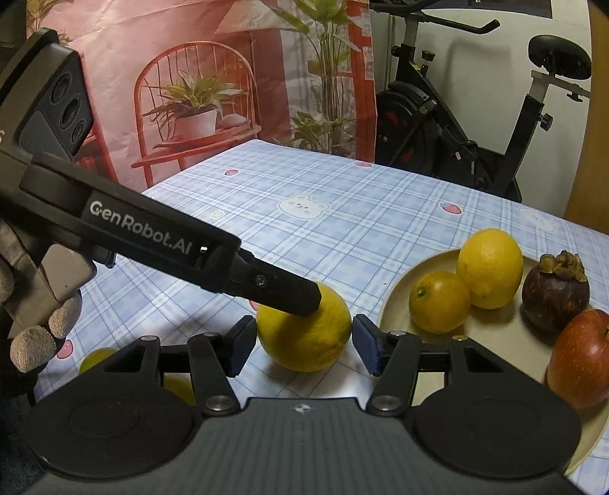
Is the printed backdrop located at (228, 88) in front of the plate located at (399, 301), as seen from the camera? True or false?
false
Is the spot at (308, 220) in front of the spot at (269, 130), as seen from the camera? True or false?
true
Is the spot at (322, 109) in front of the spot at (472, 243), as seen from the camera? True or false?
false
